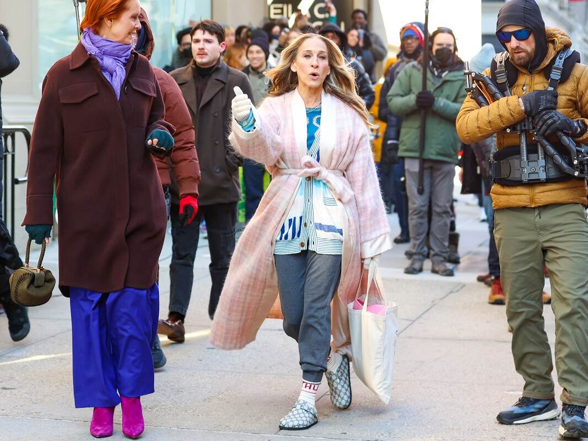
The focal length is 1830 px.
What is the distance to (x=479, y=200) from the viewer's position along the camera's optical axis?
2386 centimetres

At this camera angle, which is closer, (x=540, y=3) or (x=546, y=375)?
(x=546, y=375)

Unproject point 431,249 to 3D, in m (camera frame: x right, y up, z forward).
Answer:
(1.27, -0.27, 16.89)

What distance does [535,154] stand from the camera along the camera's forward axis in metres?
8.34

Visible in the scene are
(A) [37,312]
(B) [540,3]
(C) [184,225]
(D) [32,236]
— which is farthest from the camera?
(B) [540,3]

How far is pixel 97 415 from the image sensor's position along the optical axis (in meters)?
8.19

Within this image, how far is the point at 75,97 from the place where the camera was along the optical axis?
8039 millimetres

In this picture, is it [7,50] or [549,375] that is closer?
[549,375]

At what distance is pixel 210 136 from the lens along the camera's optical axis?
11801 mm

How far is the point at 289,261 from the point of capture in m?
8.72

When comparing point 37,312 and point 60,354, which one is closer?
point 60,354

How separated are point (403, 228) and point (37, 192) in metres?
12.3

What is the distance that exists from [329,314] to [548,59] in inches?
62.2

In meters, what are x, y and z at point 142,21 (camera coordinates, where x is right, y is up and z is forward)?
(-0.80, 1.06, 9.71)

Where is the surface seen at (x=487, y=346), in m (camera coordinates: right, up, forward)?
(1.22, -0.79, 11.53)

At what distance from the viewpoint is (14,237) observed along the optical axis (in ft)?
48.0

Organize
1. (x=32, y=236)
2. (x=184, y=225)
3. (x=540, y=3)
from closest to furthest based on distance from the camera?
(x=32, y=236) → (x=184, y=225) → (x=540, y=3)

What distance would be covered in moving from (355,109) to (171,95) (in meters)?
1.45

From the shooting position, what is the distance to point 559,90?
8295 mm

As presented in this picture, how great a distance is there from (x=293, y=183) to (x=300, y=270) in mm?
415

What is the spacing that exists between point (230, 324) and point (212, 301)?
10.1ft

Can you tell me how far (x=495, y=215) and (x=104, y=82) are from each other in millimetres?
2019

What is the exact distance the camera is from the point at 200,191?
1162 centimetres
